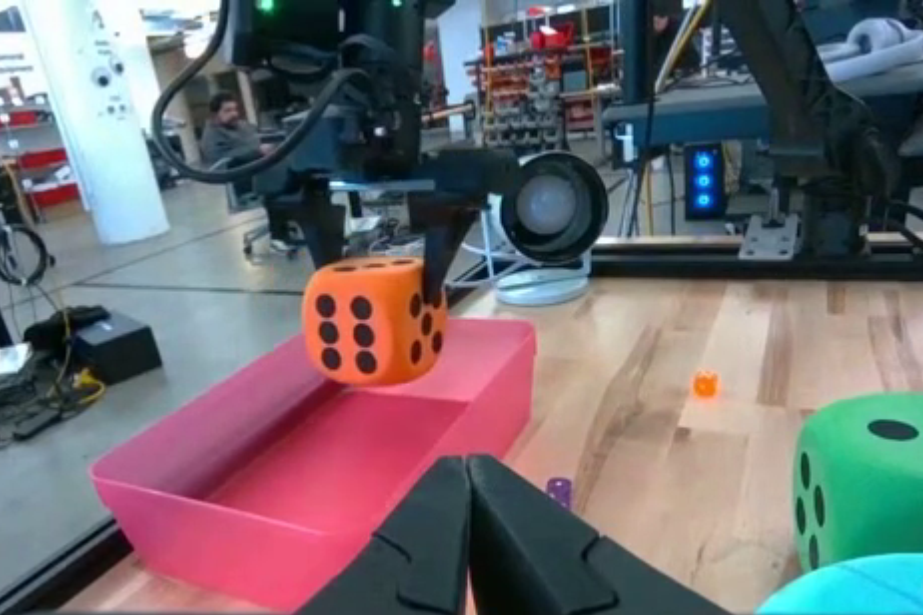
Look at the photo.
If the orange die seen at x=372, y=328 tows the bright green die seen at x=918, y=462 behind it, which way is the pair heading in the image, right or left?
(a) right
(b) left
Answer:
(b)
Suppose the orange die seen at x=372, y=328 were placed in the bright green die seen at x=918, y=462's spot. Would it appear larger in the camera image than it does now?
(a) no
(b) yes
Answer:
(b)
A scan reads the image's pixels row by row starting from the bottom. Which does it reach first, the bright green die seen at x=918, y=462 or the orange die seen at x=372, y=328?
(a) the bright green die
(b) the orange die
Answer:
(a)
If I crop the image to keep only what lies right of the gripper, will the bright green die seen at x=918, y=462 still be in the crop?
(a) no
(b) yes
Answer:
(b)
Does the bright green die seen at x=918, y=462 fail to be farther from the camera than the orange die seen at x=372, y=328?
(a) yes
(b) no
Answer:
(a)
